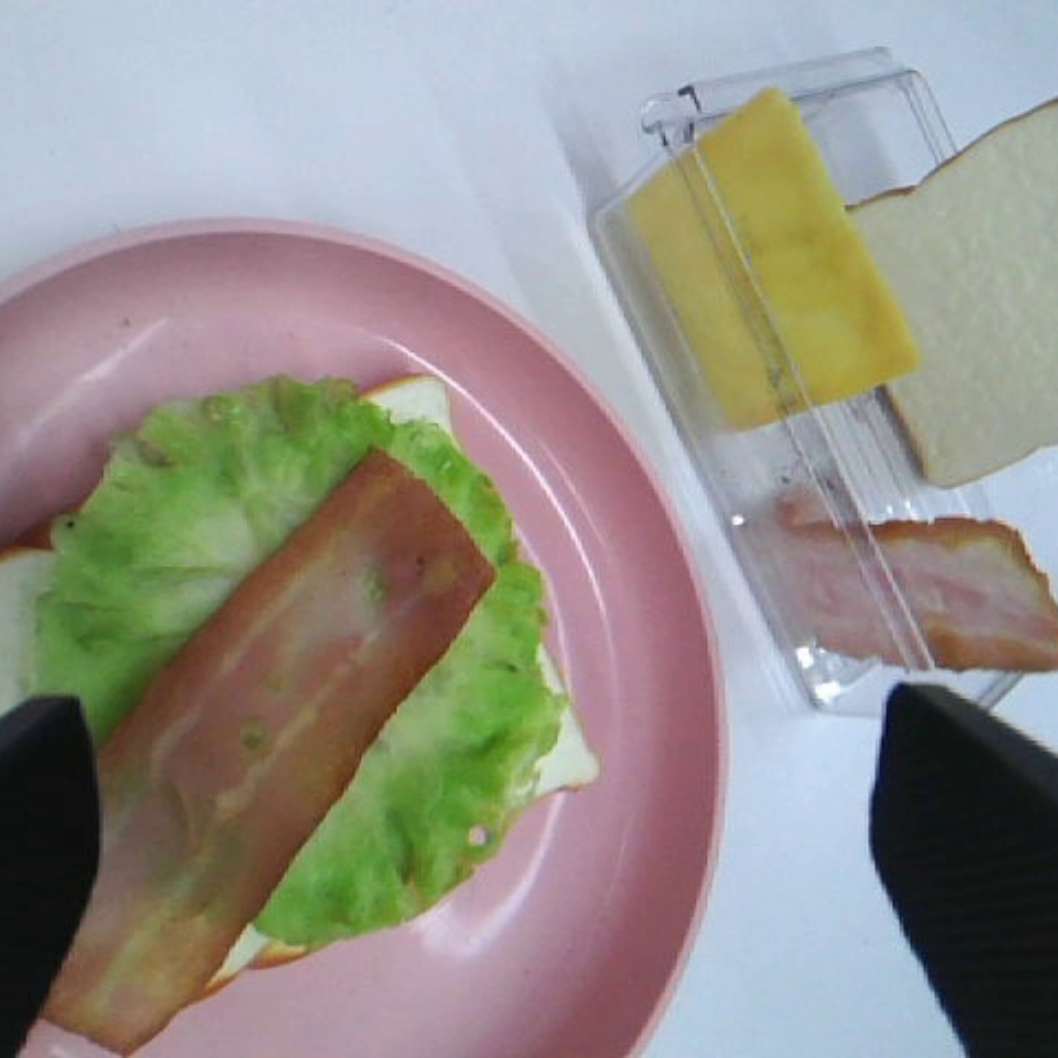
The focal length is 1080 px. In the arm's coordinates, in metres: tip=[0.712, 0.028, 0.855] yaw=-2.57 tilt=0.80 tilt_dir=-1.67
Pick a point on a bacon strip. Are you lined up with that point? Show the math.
Bacon strip: at (278, 717)
Going straight down, the gripper lands at: (181, 753)
Error right in the picture ≈ 0.018 m
Error up in the picture ≈ 0.006 m
Picture right, in the arm's axes = (cos(yaw), sin(yaw)) = (cos(-2.57), sin(-2.57)) = (-0.841, -0.541)
Picture up, in the arm's axes = (-sin(yaw), cos(yaw)) = (0.541, -0.841)
Move = error right · picture right + error up · picture up = 0.018 · (-0.841, -0.541) + 0.006 · (0.541, -0.841) = (-0.012, -0.015) m
Goal = tip + move = (0.712, 0.028) + (-0.012, -0.015) = (0.700, 0.013) m
Distance to move = √((-0.012)² + (-0.015)²) = 0.019 m
Lined up (within 0.02 m)? 0.019 < 0.02, so yes
